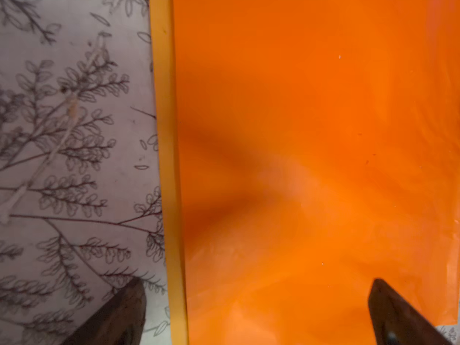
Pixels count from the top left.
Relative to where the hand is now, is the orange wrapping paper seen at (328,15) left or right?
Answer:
Right.
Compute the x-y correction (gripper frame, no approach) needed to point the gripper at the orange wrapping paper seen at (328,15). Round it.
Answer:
0.04 meters right, 0.09 meters up.
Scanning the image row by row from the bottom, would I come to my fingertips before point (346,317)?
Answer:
No.
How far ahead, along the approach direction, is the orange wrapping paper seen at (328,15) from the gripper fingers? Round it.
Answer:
0.09 meters.
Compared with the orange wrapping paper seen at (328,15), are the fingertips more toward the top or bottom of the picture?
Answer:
Bottom.
